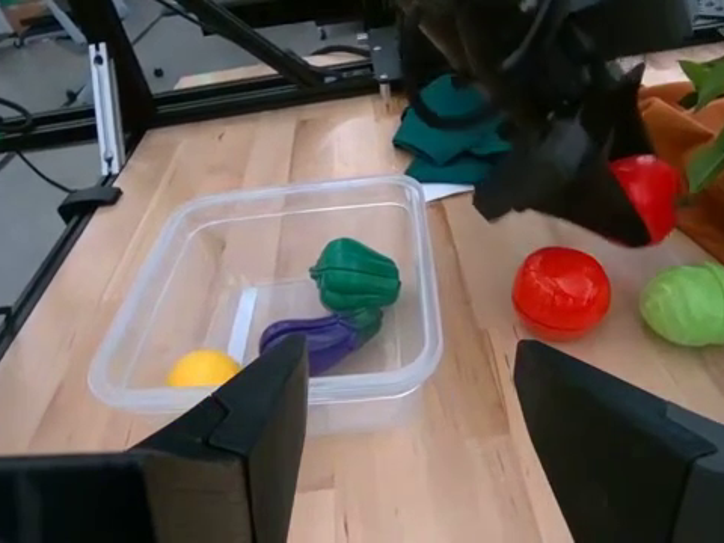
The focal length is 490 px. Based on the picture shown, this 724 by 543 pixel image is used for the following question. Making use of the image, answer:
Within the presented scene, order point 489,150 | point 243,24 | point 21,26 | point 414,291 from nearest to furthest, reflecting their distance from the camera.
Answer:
point 414,291 < point 489,150 < point 243,24 < point 21,26

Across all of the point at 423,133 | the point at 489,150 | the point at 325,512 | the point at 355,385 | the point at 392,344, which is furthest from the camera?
the point at 423,133

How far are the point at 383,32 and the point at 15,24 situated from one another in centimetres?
395.7

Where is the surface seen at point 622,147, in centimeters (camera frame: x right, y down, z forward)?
(16.5, -7.9, 30.9)

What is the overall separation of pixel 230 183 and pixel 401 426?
321 mm

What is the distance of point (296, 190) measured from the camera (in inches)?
12.82

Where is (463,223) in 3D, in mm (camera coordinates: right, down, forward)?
(80, -37, 388)

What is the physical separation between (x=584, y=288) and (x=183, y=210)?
255 millimetres

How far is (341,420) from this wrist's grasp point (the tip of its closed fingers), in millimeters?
169

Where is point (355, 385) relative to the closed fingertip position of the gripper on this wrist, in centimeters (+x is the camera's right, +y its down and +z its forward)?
(-1.3, 3.0, 10.1)

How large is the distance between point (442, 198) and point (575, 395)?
1.136 ft

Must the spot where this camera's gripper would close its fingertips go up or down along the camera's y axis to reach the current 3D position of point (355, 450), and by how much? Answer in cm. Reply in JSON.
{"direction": "down", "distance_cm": 7.5}

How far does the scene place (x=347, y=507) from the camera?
0.235m

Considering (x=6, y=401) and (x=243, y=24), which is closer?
(x=6, y=401)

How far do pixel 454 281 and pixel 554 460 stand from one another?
0.254 meters

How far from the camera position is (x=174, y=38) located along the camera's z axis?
11.071 ft

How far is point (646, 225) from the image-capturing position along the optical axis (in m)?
0.281

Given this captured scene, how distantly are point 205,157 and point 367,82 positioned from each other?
216 millimetres

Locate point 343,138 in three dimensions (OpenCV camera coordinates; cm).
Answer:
(-2.0, -14.3, 52.7)

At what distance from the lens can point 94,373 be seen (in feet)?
0.764

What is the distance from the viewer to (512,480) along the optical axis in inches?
9.22

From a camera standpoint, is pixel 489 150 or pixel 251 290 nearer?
pixel 251 290

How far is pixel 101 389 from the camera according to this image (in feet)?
0.734

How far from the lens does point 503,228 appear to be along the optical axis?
37.6 centimetres

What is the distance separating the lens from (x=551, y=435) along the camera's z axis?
92 millimetres

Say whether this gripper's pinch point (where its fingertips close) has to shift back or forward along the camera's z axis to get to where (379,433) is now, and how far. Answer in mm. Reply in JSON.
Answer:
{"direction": "forward", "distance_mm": 152}
